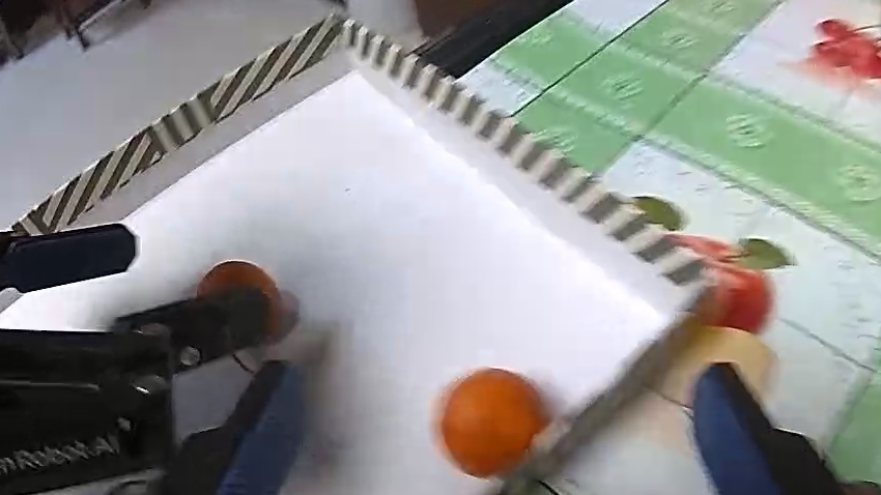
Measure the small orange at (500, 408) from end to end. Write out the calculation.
Physical span ≈ 3.1 cm
Opposite edges: (451, 458), (528, 381)
Apparent span = √((528 - 451)² + (458 - 381)²) = 109 px
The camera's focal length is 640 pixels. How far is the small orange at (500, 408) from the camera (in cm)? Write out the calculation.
Depth = focal length · physical span / apparent span = 640 · 3.1 / 109 = 18.2 cm
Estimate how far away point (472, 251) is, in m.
0.239
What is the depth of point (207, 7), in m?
2.407
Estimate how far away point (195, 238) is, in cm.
26.2
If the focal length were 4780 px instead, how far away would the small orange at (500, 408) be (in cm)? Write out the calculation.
Depth = focal length · physical span / apparent span = 4780 · 3.1 / 109 = 135.9 cm
